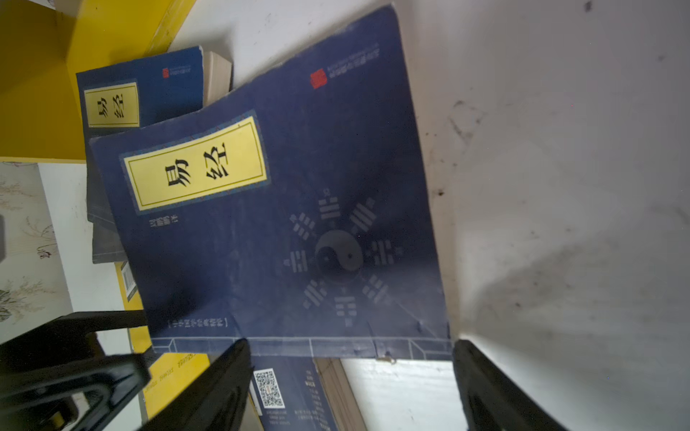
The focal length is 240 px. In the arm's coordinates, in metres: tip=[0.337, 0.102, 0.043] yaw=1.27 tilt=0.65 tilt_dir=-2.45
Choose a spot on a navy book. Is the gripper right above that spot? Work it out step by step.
Navy book: at (269, 192)
Going straight down, the gripper lands at: (368, 326)
Gap right in the picture ≈ -0.056 m
Gap up in the picture ≈ 0.056 m
Picture right, in the arm's axes = (cos(yaw), sin(yaw)) = (cos(1.27), sin(1.27)) = (0.296, 0.955)
Picture up, in the arm's axes = (-sin(yaw), cos(yaw)) = (-0.955, 0.296)
Move = gap right × picture right + gap up × picture up = -0.056 × (0.296, 0.955) + 0.056 × (-0.955, 0.296) = (-0.070, -0.037) m
Target = tip + move = (0.337, 0.102) + (-0.070, -0.037) = (0.267, 0.065) m
Distance to move = √((-0.070)² + (-0.037)²) = 0.079 m
Lined up (within 0.02 m)? 0.079 ≥ 0.02, so no
